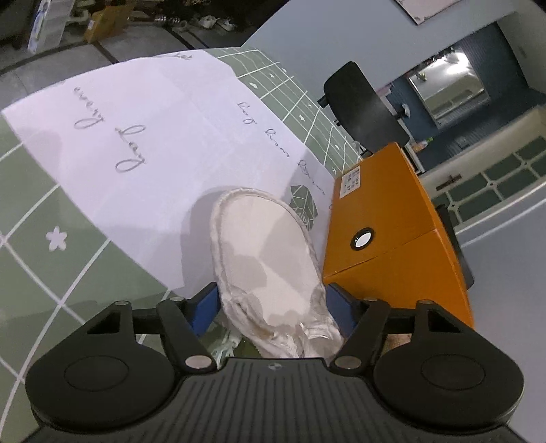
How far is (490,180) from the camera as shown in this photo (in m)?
1.319

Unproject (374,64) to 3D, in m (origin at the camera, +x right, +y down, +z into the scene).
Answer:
(0.701, -1.132, 1.410)

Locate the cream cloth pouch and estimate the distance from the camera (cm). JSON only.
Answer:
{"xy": [263, 252], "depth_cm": 19.7}

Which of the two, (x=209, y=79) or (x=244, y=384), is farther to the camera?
(x=209, y=79)

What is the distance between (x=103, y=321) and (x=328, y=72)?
6.304 ft

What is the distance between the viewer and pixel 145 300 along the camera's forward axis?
12.8 centimetres

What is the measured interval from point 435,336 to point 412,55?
1.937 metres

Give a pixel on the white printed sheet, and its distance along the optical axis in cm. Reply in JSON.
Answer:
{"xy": [143, 143], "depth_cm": 16.9}

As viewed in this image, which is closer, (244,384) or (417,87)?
(244,384)

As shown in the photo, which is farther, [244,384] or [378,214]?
[378,214]

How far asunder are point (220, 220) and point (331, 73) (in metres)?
1.810

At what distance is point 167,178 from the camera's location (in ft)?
0.568

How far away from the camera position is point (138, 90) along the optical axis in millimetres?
183

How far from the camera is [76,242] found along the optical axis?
0.110m

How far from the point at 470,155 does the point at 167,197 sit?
2.178 meters

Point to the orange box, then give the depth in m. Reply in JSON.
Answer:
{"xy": [396, 239], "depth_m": 0.198}

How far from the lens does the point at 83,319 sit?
97 millimetres

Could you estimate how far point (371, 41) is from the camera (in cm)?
130.6

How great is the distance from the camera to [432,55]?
1207 millimetres

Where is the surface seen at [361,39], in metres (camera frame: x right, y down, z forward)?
(0.597, -1.283, 1.323)
